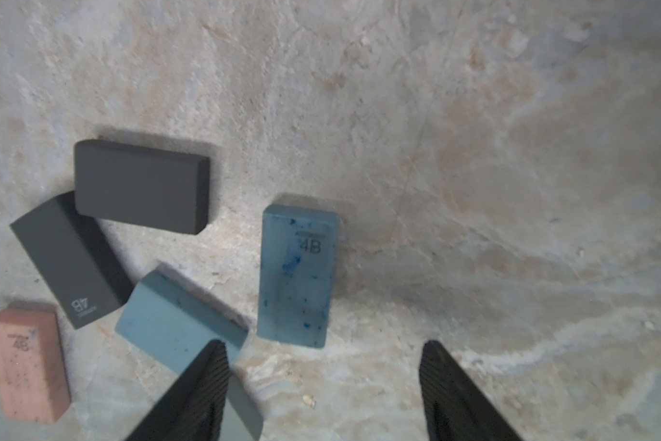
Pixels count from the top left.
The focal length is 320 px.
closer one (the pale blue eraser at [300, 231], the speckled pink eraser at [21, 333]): The pale blue eraser.
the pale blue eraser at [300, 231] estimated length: 45mm.
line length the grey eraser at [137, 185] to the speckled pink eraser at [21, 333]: 82mm.
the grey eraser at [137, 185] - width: 25mm.
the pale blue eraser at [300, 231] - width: 24mm.
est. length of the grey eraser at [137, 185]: 45mm.
